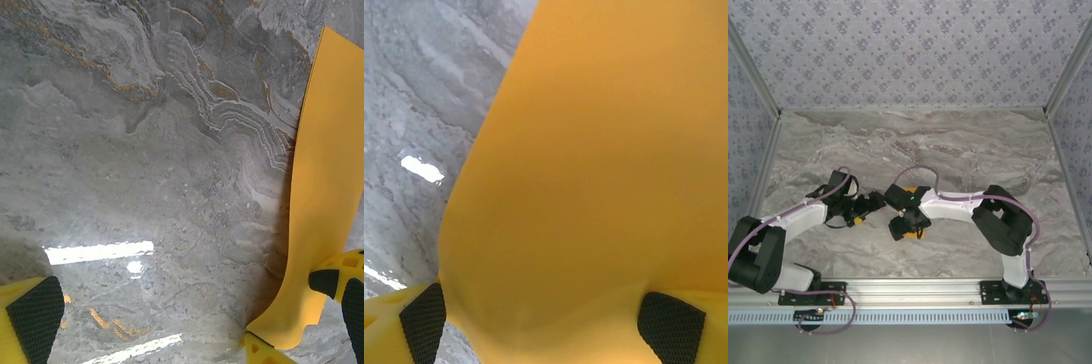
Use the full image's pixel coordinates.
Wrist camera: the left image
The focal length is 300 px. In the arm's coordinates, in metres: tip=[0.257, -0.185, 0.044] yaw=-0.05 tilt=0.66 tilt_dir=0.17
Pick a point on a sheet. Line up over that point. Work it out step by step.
Sheet: pixel (338, 167)
Where the gripper would land: (150, 249)
Offset right in the image ≈ 0.133 m
Offset up in the image ≈ 0.014 m
Image right, in the arm's axes = (cos(yaw), sin(yaw)) = (cos(-0.05), sin(-0.05)) = (0.999, -0.050)
Image up, in the arm's axes = (-sin(yaw), cos(yaw)) = (0.050, 0.999)
Move = offset right × image right + offset up × image up = 0.133 × (0.999, -0.050) + 0.014 × (0.050, 0.999) = (0.134, 0.007) m
New position = tip + move = (0.257, -0.185) + (0.134, 0.007) = (0.391, -0.178) m
Length of the move = √(0.134² + 0.007²) = 0.134 m
Lined up before moving (within 0.02 m)? 0.134 ≥ 0.02, so no
